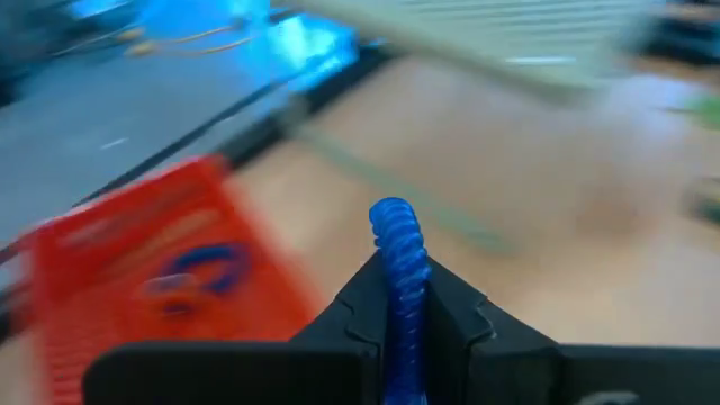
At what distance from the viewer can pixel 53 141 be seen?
168.7 cm

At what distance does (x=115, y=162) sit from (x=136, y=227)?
64.03 inches

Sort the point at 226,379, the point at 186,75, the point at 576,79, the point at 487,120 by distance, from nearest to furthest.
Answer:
the point at 226,379 → the point at 576,79 → the point at 487,120 → the point at 186,75

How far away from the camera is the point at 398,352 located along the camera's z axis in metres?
0.082

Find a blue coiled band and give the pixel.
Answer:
(396, 270)

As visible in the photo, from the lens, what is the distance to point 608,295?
0.741 ft

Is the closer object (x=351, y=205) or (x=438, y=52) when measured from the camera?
(x=438, y=52)

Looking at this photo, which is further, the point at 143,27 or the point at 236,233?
the point at 143,27

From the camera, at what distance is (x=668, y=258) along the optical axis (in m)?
0.241

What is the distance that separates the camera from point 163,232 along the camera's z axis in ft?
0.825

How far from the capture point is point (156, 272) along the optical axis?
0.243m

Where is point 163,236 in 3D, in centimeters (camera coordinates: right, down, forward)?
(-13.9, 2.1, 25.3)

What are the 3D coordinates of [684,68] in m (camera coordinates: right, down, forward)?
(0.348, -0.149, 0.390)

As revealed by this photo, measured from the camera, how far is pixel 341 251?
25.6cm

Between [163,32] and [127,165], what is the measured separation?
3.935 ft

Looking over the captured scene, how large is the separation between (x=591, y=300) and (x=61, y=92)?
2562mm

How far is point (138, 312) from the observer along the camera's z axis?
0.224 meters

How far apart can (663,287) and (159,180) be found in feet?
1.074
